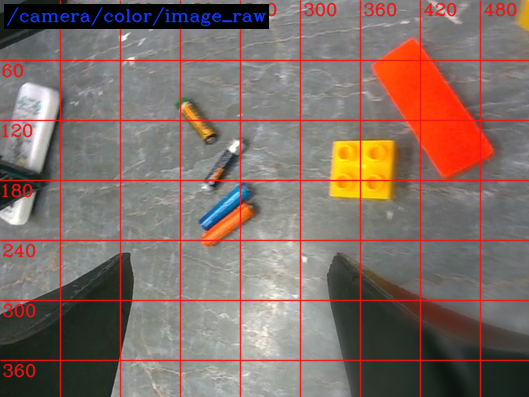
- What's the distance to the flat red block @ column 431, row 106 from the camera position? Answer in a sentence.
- The flat red block @ column 431, row 106 sits 20.1 centimeters from the camera.
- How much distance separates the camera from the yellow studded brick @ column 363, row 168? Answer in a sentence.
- The distance from the camera to the yellow studded brick @ column 363, row 168 is 21.0 centimeters.
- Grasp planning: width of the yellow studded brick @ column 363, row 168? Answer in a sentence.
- The yellow studded brick @ column 363, row 168 measures 3.4 centimeters across.
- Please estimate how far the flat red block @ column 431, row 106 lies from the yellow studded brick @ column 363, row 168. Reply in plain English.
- Straight-line distance, the flat red block @ column 431, row 106 to the yellow studded brick @ column 363, row 168: 4.7 centimeters.
